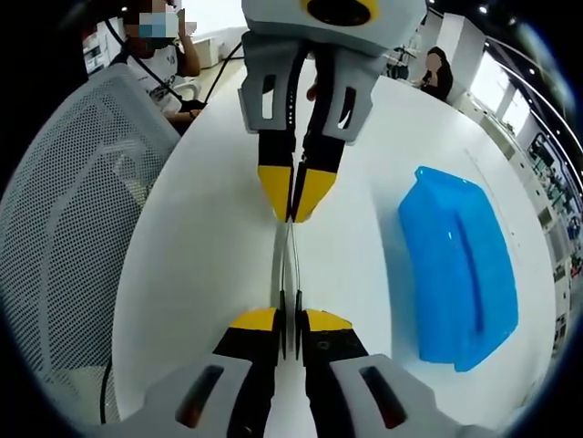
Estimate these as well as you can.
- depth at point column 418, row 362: 10.1 cm
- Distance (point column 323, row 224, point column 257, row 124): 9.6 cm
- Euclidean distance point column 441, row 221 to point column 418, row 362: 11.6 cm
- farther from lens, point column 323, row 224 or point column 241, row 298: Point column 323, row 224
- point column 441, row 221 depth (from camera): 10.9 cm
